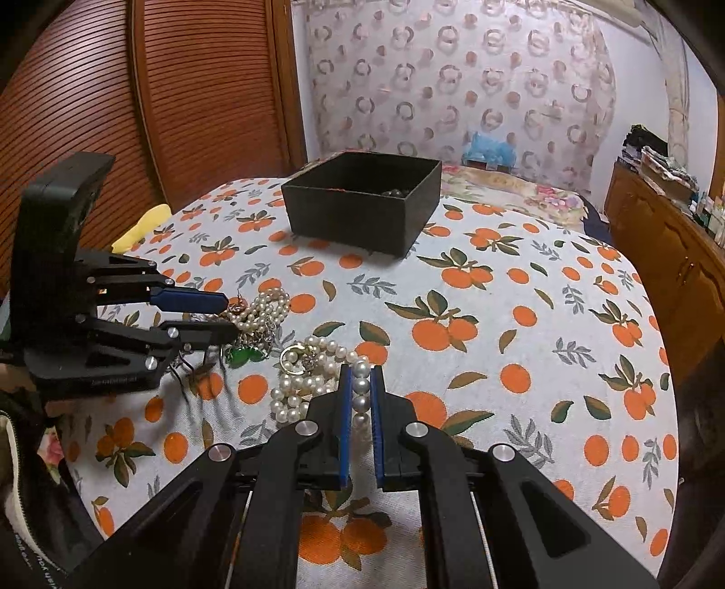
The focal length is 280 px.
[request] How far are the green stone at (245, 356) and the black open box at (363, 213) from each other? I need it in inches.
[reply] 5.8
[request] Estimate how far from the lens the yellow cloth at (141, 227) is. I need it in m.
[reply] 0.523
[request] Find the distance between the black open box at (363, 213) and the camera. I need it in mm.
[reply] 227
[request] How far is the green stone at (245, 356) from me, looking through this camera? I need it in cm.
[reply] 17.7
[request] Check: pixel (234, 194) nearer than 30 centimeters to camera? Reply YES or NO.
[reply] NO
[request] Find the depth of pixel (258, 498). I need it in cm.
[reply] 5.1
